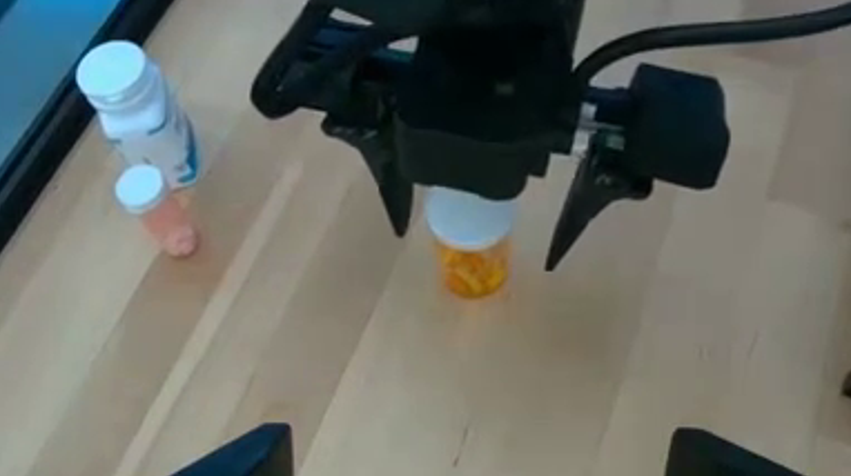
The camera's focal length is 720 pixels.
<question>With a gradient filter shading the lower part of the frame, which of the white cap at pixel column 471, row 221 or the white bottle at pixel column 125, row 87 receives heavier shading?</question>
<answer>the white cap</answer>
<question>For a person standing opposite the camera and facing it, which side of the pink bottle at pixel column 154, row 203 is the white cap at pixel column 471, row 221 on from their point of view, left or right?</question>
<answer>left</answer>
